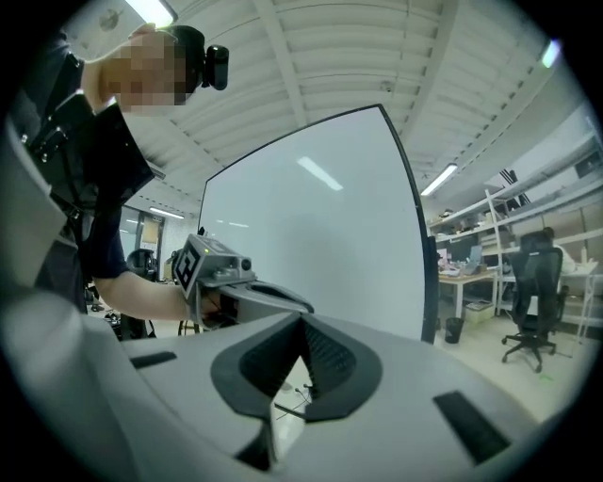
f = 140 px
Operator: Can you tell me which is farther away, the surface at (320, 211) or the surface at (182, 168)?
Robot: surface at (182, 168)
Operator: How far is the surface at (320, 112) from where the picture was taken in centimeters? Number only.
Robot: 145.1
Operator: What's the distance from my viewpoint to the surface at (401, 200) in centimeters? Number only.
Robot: 36.3
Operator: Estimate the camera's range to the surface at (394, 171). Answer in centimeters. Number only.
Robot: 38.0
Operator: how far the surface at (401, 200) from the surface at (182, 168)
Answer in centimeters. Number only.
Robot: 357.7
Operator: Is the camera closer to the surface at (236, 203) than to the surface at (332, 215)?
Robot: no
